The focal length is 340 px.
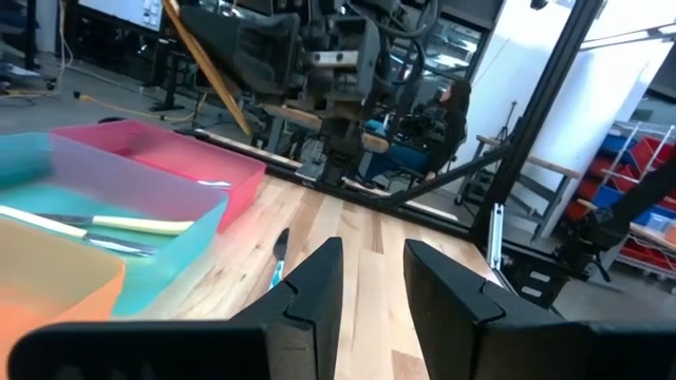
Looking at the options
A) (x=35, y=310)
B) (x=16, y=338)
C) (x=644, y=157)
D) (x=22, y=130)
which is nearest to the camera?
(x=16, y=338)

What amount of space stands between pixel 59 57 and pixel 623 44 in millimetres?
6089

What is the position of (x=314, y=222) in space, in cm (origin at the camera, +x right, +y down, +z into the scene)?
(-4.8, 5.1, 60.6)

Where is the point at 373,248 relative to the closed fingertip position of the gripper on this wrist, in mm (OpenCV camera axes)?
(44, 75, 471)

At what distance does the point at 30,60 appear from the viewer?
11.547ft

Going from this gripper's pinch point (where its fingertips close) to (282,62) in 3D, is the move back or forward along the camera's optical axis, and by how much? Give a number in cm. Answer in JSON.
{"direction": "forward", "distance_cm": 14.7}

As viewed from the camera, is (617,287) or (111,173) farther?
(617,287)

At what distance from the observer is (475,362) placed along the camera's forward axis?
61 millimetres

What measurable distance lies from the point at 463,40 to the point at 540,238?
253.0 centimetres

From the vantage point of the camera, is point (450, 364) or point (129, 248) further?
point (129, 248)

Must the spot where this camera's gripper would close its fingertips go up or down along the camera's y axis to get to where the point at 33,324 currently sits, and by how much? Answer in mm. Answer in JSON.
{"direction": "down", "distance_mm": 81}

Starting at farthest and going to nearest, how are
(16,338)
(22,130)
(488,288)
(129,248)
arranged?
1. (22,130)
2. (129,248)
3. (16,338)
4. (488,288)

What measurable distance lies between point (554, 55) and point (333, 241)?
2.505 ft

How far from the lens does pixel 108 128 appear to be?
0.537 m

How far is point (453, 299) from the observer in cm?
6.9

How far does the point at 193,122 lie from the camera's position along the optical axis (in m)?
3.764

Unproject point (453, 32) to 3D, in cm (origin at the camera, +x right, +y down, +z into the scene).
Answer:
(139.9, -201.2, 424.7)

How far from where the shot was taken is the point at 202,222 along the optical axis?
36.5 cm

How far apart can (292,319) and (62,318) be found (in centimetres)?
21.7

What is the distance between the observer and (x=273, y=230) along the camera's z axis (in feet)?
1.731

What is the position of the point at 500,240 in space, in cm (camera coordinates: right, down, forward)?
(33.0, 9.8, 71.1)

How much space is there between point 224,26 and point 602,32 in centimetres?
422.1

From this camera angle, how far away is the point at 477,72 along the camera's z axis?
166.04 inches

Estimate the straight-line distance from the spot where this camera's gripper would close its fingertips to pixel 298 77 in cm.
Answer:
19.9

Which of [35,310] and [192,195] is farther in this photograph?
[192,195]

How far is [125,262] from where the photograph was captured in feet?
0.847

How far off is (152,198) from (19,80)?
12.834ft
